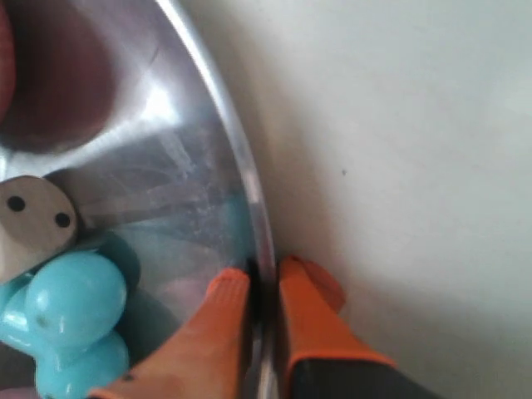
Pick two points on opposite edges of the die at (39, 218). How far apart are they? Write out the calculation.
Physical span ≈ 2.7 cm
Edges: (39, 178), (39, 263)
Span in the image = 263 - 178 = 85 px
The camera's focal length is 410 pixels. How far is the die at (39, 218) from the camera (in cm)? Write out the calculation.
Distance from the camera = focal length × physical span / span in the image = 410 × 2.7 / 85 = 13.0 cm
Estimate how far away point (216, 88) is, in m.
0.102
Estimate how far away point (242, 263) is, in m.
0.117
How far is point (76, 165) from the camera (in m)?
0.131
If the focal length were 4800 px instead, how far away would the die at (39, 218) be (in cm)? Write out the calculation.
Distance from the camera = focal length × physical span / span in the image = 4800 × 2.7 / 85 = 152.5 cm
